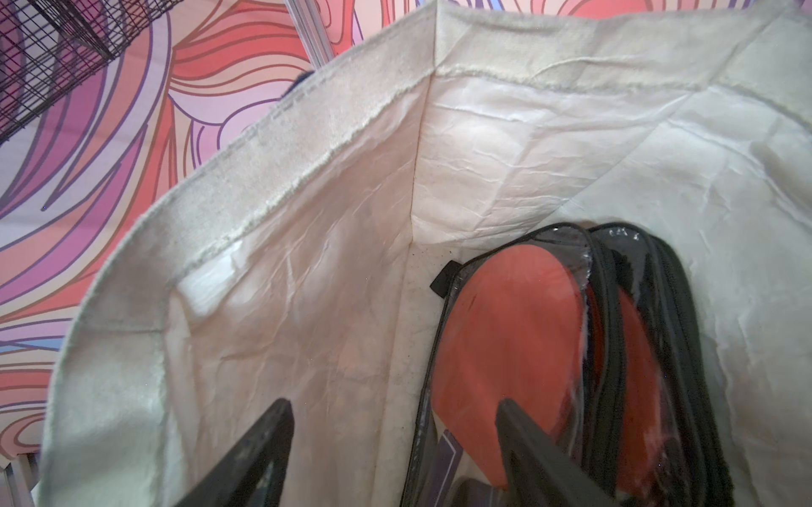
From the tips of the fingers, how far forward along the approach axis is the bag at <483, 127>?
1. 103 mm
2. 15 mm
3. 54 mm
4. 28 mm
Answer: 1
How much do I need to move up or down, in my own frame, to center the gripper on the bag at <483, 127>?
1. 76 mm down
2. 76 mm up
Answer: 2
left or right of the jaws: the bag at <483, 127>
1. left
2. right
Answer: 2
